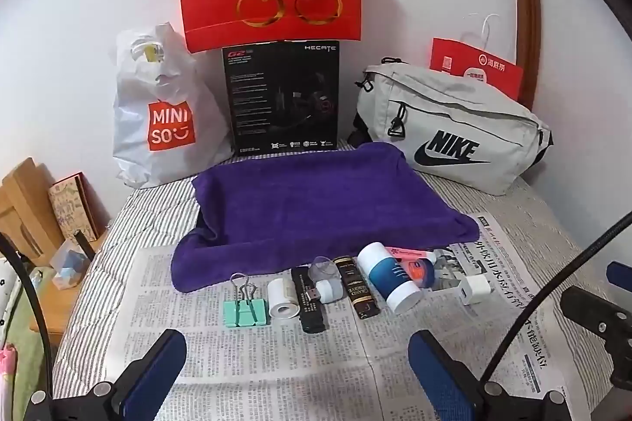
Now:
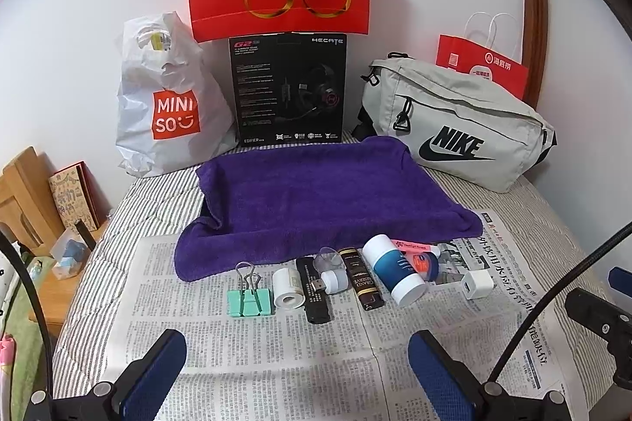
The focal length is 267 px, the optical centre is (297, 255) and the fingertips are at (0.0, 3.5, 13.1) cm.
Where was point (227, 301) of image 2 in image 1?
[223, 312]
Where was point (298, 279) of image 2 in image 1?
[293, 289]
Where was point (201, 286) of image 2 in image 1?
[197, 297]
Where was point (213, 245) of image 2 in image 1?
[208, 256]
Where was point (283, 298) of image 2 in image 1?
[278, 308]
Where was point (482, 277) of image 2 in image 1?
[479, 282]
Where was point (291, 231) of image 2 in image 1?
[285, 241]
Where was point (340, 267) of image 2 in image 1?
[334, 276]
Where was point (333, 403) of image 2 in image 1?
[329, 412]
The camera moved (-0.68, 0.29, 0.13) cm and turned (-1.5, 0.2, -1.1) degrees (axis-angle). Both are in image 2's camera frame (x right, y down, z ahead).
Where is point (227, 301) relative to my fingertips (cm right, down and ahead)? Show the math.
In image 1: (223, 312)
Lens distortion: small
With the camera's turn undone = (223, 312) rotated by (1.5, -0.2, 1.1) degrees = (221, 303)
Disparity in x = 221 - 227 = -6 px, too small to triangulate
Depth ≈ 26.9 cm
Right of the camera ≈ -7.3 cm
Down from the camera ≈ 4.8 cm
Offset = (right, down, depth) - fingertips = (-7.3, 4.8, 26.9) - (0.0, 3.5, 13.1) = (-7.3, 1.3, 13.8) cm
Between the fingers? no
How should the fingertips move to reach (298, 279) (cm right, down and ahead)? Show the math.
In image 1: (293, 289)
Lens distortion: small
With the camera's turn undone = (293, 289) rotated by (1.5, -0.2, 1.1) degrees = (291, 282)
Disparity in x = 291 - 298 = -7 px, too small to triangulate
Depth ≈ 26.0 cm
Right of the camera = (x - centre x) × depth / focal length = (298 - 297) × 26.0 / 267 = 0.1 cm
Down from the camera = (y - centre y) × depth / focal length = (279 - 255) × 26.0 / 267 = 2.3 cm
Offset = (right, down, depth) - fingertips = (0.1, 2.3, 26.0) - (0.0, 3.5, 13.1) = (0.1, -1.2, 12.9) cm
Between the fingers? no
